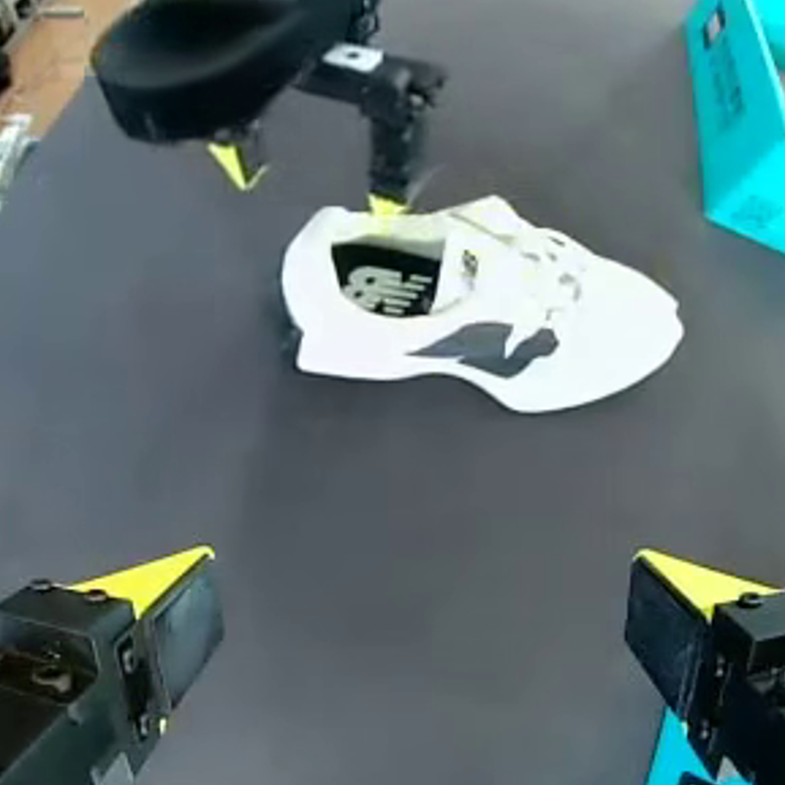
[INFO] the black insole z-depth (mm): 383
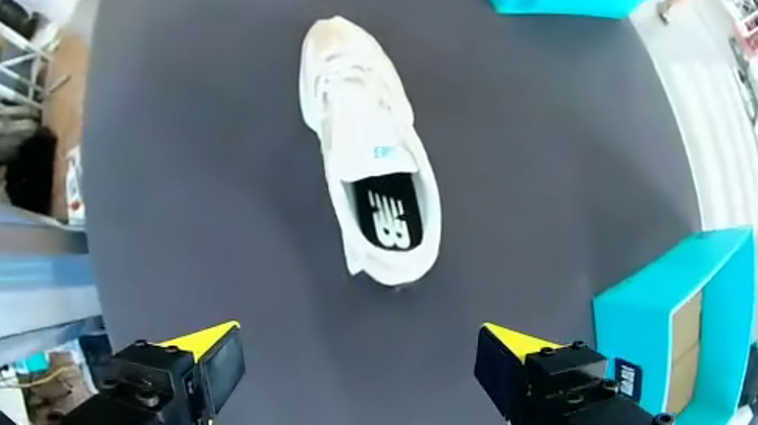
[INFO] the insole z-depth (mm): 309
